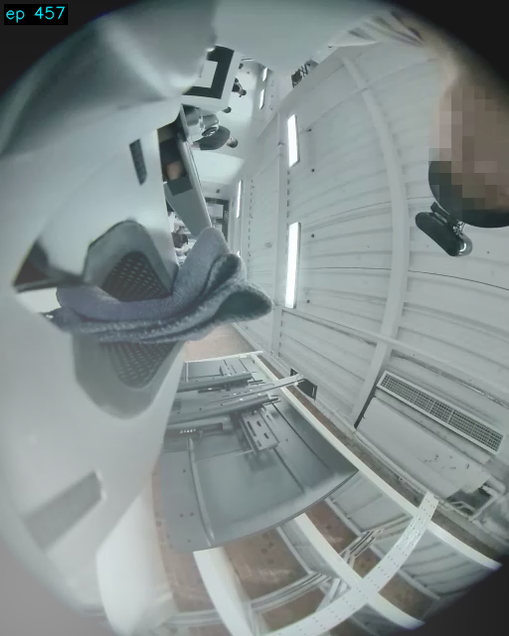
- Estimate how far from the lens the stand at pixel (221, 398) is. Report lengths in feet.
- About 2.1 feet.
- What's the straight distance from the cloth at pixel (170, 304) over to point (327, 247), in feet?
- About 7.3 feet.
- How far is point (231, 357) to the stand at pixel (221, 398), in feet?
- About 3.2 feet.
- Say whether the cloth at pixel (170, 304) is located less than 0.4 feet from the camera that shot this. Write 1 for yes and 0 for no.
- 1
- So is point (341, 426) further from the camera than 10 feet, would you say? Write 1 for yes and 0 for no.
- 0
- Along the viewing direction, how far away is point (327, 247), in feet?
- About 5.9 feet.
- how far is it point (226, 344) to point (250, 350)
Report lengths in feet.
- About 2.2 feet.
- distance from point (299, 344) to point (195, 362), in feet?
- About 6.0 feet.
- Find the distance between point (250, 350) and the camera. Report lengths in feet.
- About 11.0 feet.
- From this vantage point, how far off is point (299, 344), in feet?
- About 8.2 feet.
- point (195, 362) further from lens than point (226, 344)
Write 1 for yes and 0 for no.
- 0
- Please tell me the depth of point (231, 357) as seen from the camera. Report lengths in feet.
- About 5.3 feet.
